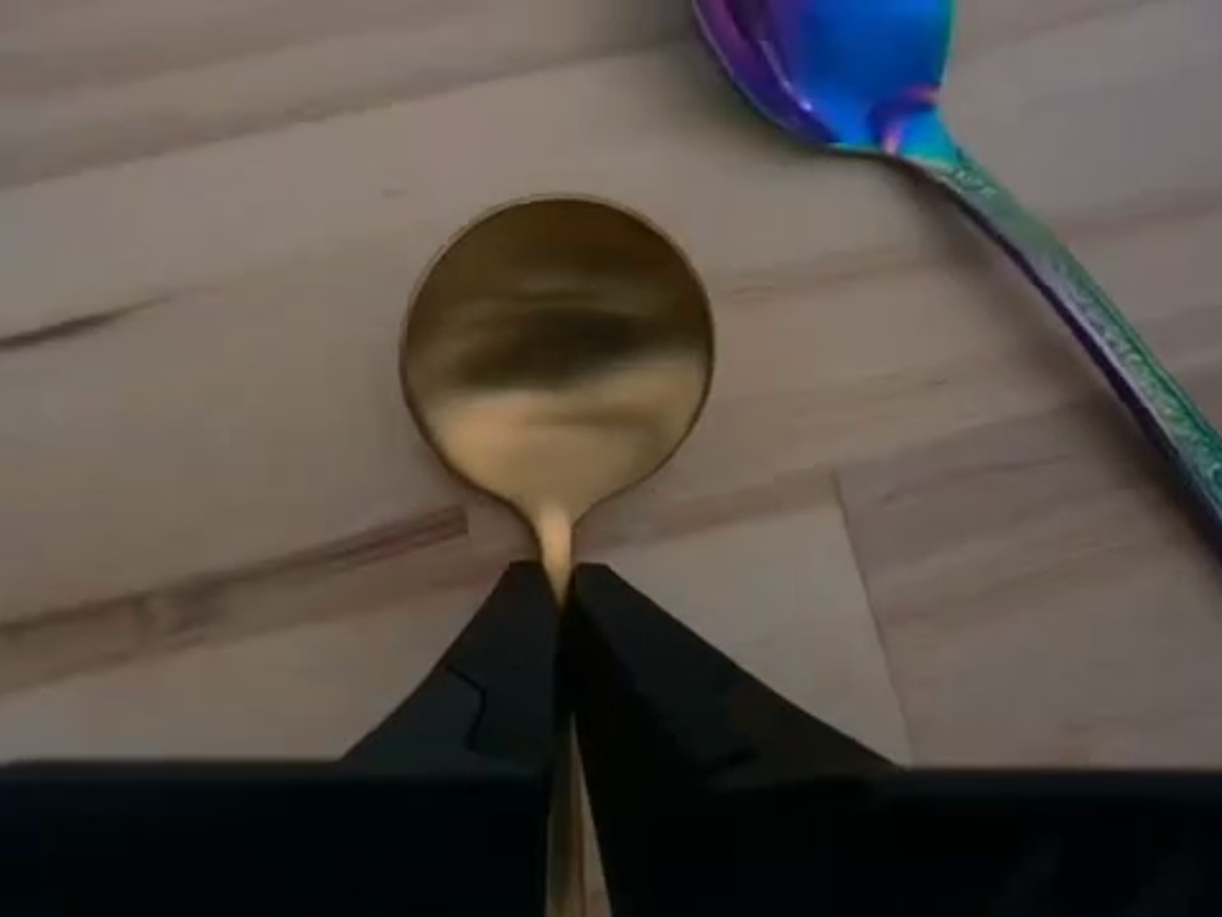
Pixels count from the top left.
Relative to the camera, the gold spoon sits at a depth of 107 mm.
The gold spoon is approximately 39 mm in width.
